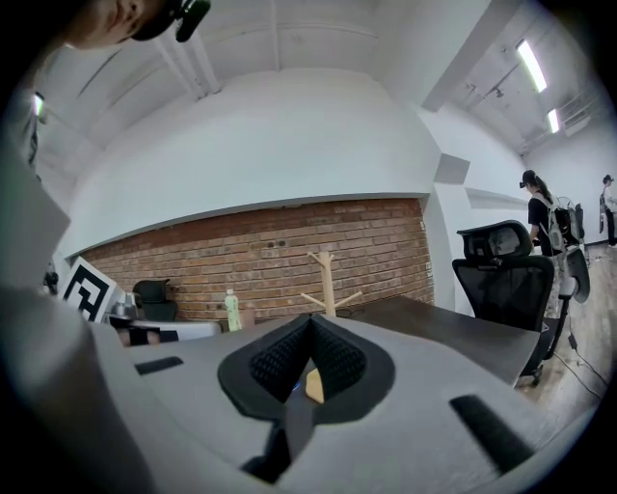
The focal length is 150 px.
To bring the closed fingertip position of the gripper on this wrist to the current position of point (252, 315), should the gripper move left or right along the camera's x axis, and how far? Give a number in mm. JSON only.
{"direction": "left", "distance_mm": 288}

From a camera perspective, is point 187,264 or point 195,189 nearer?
point 195,189

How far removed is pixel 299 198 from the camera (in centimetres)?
80.0

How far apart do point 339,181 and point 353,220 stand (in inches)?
10.49

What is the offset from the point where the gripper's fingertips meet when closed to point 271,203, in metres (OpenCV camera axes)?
(-0.210, -0.278, 0.700)

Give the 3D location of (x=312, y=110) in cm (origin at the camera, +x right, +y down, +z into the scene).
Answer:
(3.0, -101.4, 89.2)

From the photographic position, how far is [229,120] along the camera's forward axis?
85.2cm

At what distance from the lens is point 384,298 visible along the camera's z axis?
856 millimetres

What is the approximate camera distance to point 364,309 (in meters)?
0.754

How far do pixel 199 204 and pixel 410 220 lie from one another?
144.7 cm

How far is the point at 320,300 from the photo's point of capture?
84.3 cm

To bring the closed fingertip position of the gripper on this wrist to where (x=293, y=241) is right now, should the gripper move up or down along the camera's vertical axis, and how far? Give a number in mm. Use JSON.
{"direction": "up", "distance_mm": 56}

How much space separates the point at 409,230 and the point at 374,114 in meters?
0.998

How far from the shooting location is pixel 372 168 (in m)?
0.835

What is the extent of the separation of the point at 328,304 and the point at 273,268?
617 mm

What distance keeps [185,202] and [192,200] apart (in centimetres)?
5.7

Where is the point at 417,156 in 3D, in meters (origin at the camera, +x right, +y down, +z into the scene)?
(0.841, -0.658, 0.869)

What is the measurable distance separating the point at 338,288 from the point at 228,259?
718 mm

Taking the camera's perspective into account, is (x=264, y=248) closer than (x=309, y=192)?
No

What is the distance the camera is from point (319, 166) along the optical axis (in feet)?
2.686

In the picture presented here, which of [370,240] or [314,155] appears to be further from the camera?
[370,240]

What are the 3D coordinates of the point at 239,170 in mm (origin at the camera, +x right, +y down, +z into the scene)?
(-428, -443, 794)

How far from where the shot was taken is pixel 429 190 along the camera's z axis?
83.4cm

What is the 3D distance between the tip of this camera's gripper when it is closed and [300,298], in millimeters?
791

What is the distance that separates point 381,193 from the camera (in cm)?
82.9
